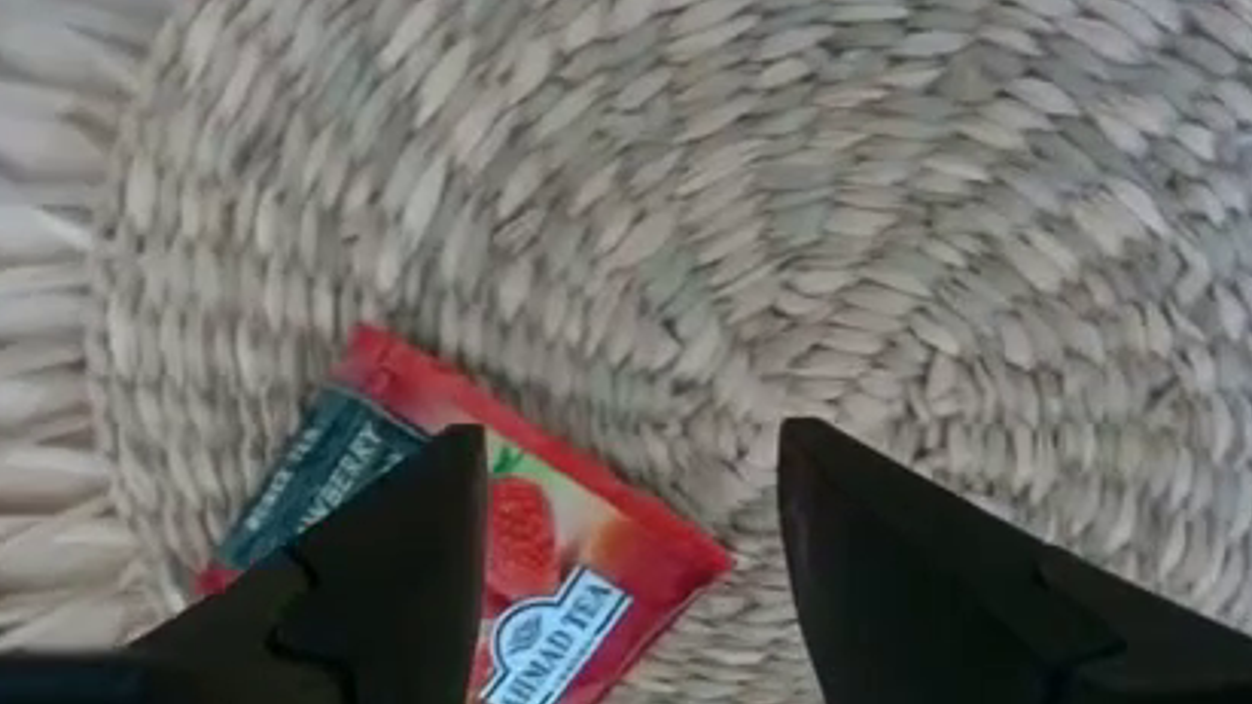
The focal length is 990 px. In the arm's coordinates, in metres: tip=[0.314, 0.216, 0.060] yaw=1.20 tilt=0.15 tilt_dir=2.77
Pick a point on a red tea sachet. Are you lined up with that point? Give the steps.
Red tea sachet: pixel (558, 580)
Going straight down, the gripper lands at: (611, 346)
Error right in the image ≈ -0.008 m
Error up in the image ≈ -0.042 m
Image right, in the arm's axes = (cos(yaw), sin(yaw)) = (cos(1.20), sin(1.20)) = (0.362, 0.932)
Image up, in the arm's axes = (-sin(yaw), cos(yaw)) = (-0.932, 0.362)
Move = error right · image right + error up · image up = -0.008 · (0.362, 0.932) + (-0.042) · (-0.932, 0.362) = (0.036, -0.023) m
Target = tip + move = (0.314, 0.216) + (0.036, -0.023) = (0.350, 0.193) m
Length of the move = √(0.036² + (-0.023)²) = 0.043 m
Lined up (within 0.02 m)? 0.043 ≥ 0.02, so no
